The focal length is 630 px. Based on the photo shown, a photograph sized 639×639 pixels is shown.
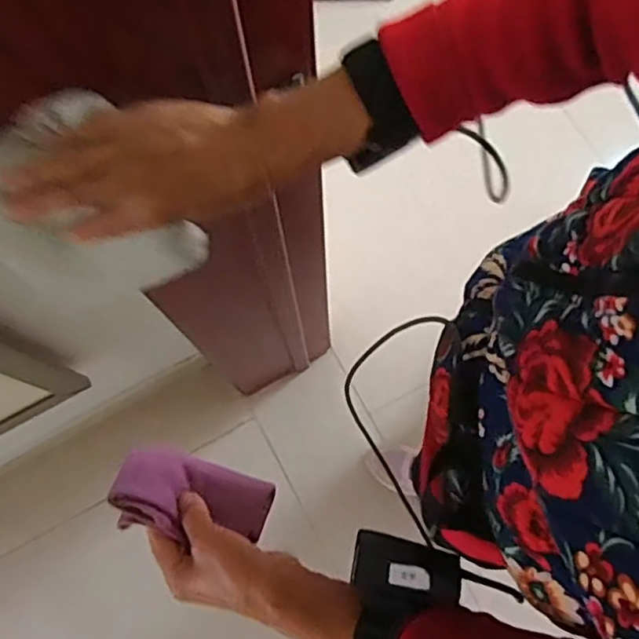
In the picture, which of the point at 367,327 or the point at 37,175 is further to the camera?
the point at 367,327

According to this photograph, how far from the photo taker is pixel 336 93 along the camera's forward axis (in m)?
0.375

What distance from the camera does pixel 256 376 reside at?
1.320m

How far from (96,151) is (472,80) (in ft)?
0.721

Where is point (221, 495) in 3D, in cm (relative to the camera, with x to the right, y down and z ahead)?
(-7.8, 14.2, 50.8)

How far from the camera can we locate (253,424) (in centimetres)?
136.4

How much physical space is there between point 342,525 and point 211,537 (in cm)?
96.1

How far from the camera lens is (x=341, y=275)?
1374 millimetres

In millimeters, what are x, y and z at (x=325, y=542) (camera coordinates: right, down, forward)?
(13, 473, 1344)

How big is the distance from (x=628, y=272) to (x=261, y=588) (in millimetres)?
311

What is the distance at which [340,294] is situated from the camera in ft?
4.551

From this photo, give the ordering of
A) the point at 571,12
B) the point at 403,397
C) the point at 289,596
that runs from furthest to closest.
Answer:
the point at 403,397 > the point at 289,596 > the point at 571,12

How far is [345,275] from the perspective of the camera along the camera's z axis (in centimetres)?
137.7

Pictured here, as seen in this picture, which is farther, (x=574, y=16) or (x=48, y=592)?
(x=48, y=592)

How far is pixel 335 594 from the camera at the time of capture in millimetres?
427

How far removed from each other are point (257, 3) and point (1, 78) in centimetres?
16.1

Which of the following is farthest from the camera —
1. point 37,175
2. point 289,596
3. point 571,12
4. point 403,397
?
point 403,397

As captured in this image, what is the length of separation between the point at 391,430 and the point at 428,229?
0.452 meters

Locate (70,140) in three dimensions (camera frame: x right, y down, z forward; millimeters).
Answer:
(-144, -103, 364)

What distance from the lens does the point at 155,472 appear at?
1.626 ft

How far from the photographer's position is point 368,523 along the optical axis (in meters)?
1.397

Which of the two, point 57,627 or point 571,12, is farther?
point 57,627

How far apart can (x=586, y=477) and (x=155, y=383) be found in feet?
3.789
